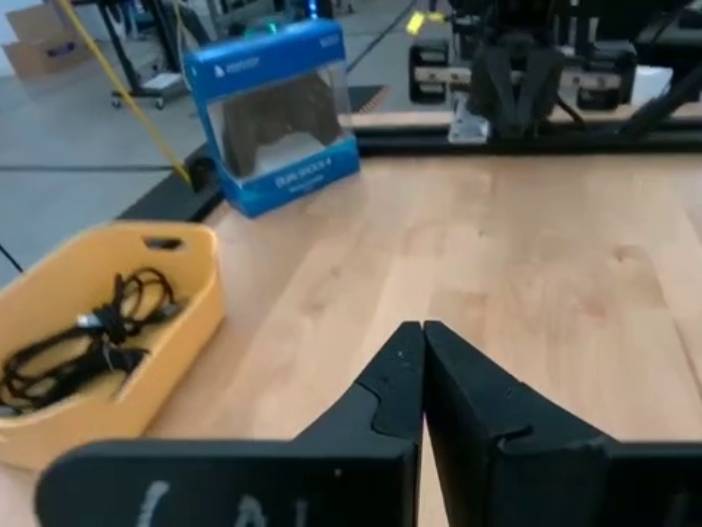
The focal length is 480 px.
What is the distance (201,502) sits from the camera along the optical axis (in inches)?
1.44

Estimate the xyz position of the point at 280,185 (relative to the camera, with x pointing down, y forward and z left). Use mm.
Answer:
(-95, 582, 86)

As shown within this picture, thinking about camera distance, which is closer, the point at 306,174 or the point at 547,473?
the point at 547,473

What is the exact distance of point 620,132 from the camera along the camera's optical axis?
57.1 centimetres

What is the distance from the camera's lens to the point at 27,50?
210.21 inches

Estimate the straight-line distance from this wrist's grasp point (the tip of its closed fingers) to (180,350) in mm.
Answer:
295

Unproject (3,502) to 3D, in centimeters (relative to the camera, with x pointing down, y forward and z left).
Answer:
(15.6, 31.6, 22.6)

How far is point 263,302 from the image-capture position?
0.445 metres

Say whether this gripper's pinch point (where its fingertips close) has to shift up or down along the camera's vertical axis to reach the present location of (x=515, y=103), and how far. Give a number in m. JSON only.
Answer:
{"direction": "up", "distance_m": 0.144}

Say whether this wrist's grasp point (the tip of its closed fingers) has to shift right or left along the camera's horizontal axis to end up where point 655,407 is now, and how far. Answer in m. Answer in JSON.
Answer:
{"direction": "right", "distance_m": 0.182}

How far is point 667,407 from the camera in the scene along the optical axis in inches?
11.48

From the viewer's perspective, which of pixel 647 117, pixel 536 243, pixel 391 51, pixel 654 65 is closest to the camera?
pixel 536 243

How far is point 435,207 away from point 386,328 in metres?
0.200

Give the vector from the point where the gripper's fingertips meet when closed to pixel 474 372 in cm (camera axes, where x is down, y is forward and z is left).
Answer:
(-0.2, -3.1, -0.5)

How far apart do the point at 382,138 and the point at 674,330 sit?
457 mm

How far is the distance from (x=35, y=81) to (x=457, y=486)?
6721 mm

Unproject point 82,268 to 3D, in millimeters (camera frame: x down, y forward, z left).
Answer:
(5, 425, 235)

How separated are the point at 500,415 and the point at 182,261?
16.02 inches

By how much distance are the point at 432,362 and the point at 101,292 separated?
1.409 ft

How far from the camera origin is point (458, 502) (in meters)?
0.075

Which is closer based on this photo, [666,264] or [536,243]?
[666,264]

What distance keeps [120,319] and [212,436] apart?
0.436 ft

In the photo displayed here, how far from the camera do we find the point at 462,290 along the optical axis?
0.416m

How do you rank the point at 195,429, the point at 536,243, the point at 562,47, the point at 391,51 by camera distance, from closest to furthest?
the point at 195,429, the point at 562,47, the point at 536,243, the point at 391,51

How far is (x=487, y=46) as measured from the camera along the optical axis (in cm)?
38.2

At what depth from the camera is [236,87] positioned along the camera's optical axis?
501 mm

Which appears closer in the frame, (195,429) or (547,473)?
(547,473)
